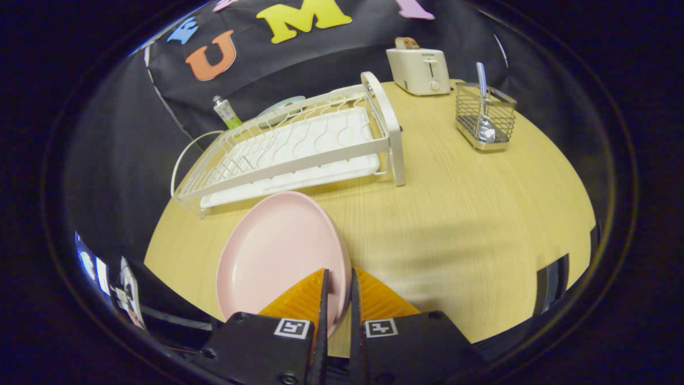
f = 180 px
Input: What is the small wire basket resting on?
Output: The wooden table
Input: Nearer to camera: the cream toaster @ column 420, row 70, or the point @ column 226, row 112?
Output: That would be the cream toaster.
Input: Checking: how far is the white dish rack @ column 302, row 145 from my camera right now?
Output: The camera is 13.9 inches from the white dish rack @ column 302, row 145.
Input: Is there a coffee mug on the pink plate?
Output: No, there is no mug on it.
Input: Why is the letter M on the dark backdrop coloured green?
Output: The letter M on the backdrop is yellow, not green.
